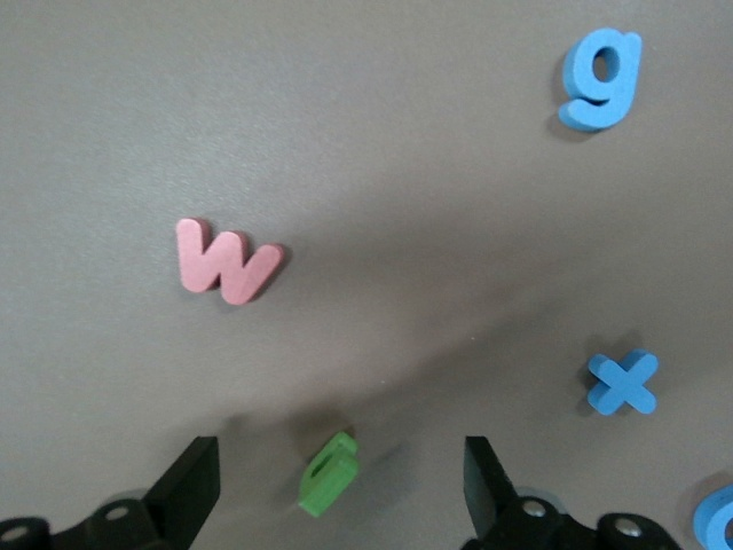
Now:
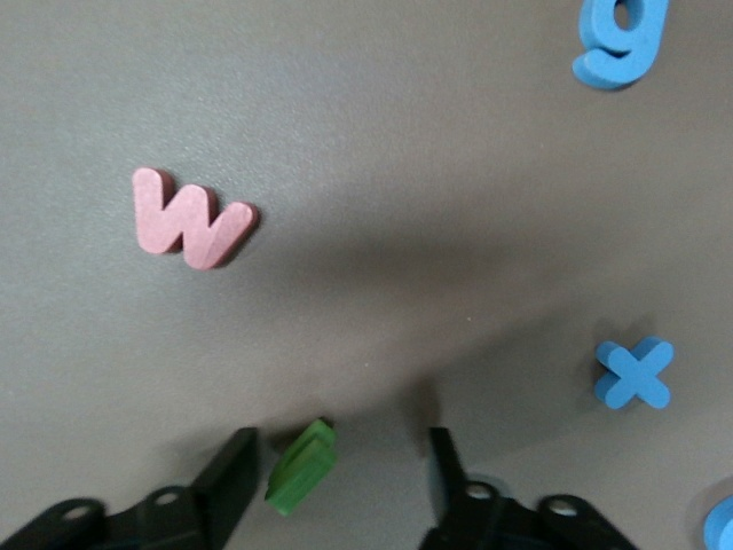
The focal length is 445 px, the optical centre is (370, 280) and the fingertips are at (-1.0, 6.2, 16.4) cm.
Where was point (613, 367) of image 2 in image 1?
[603, 377]
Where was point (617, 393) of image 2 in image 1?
[608, 401]
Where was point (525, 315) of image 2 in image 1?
[522, 332]
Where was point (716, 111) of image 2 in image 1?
[687, 147]
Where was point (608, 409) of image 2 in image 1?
[601, 415]
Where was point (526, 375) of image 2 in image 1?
[525, 386]
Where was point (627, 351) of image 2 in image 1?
[615, 363]
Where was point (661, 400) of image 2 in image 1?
[648, 406]
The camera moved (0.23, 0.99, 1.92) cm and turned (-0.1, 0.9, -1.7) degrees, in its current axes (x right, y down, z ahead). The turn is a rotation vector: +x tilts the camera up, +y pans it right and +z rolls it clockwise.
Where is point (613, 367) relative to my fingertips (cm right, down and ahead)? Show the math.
Match in image 1: (603, 377)
Lens distortion: small
With the camera's turn undone = (603, 377) rotated by (0.1, -0.9, 1.7) degrees = (591, 382)
Shift in x = 591 - 613 = -22 px
Pixels from centre = 591 - 370 = 221 px
Depth = (focal length * move right - pixels from centre * move ahead) / shift = (445 * 0.23 - 221 * 1.92) / (-22) = (102.35 - 424.32) / (-22) = -321.97 / (-22) = 14.6 cm
Right of the camera = (x - centre x) * depth / focal length = (613 - 370) * 14.6 / 445 = 8.0 cm
Down from the camera = (y - centre y) * depth / focal length = (367 - 280) * 14.6 / 445 = 2.9 cm
From the fingertips = (right, down, depth) - fingertips = (8.0, 2.9, 14.6) - (-1.0, 6.2, 16.4) = (9.0, -3.3, -1.8) cm
Would the fingertips close on that exact spot? no
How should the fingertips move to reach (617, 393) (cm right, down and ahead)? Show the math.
Match in image 1: (608, 401)
Lens distortion: small
With the camera's turn undone = (608, 401) rotated by (0.1, -0.9, 1.7) degrees = (595, 406)
Shift in x = 595 - 617 = -22 px
Pixels from centre = 595 - 370 = 225 px
Depth = (focal length * move right - pixels from centre * move ahead) / shift = (445 * 0.23 - 225 * 1.92) / (-22) = (102.35 - 432) / (-22) = -329.65 / (-22) = 15.0 cm
Right of the camera = (x - centre x) * depth / focal length = (617 - 370) * 15.0 / 445 = 8.3 cm
Down from the camera = (y - centre y) * depth / focal length = (393 - 280) * 15.0 / 445 = 3.8 cm
From the fingertips = (right, down, depth) - fingertips = (8.3, 3.8, 15.0) - (-1.0, 6.2, 16.4) = (9.3, -2.4, -1.4) cm
Would the fingertips close on that exact spot? no
